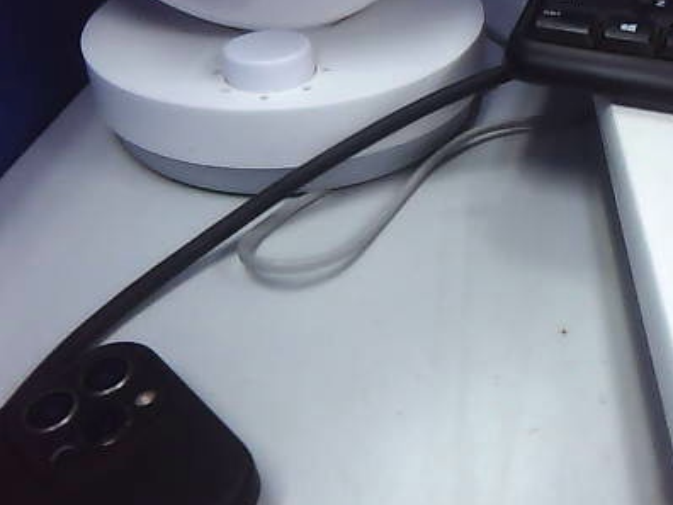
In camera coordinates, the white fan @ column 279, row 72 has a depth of thirty-three centimetres.
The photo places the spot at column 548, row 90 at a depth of thirty-nine centimetres.
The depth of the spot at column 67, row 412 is twenty-two centimetres.
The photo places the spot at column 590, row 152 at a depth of thirty-five centimetres.
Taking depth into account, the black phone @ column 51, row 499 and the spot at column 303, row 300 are eleven centimetres apart.
